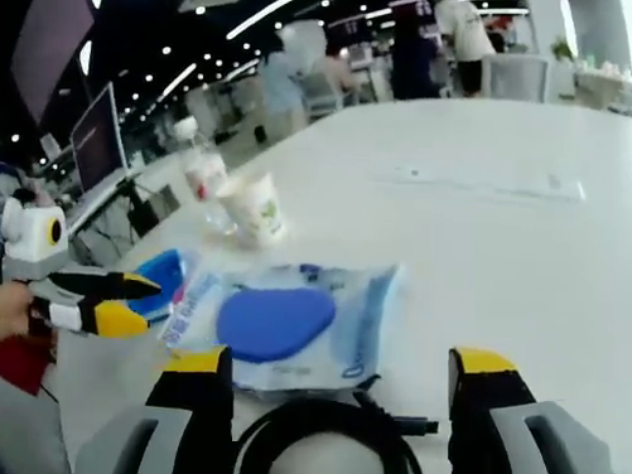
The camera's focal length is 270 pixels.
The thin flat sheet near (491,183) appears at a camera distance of 274 millimeters.
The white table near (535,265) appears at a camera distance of 162 millimeters.
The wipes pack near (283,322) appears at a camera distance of 194 millimeters.
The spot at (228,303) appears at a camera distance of 235 millimeters.
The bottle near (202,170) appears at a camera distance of 324 millimeters.
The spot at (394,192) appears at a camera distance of 327 millimeters.
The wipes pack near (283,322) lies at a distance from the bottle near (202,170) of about 235 millimeters.
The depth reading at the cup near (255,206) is 284 millimeters.
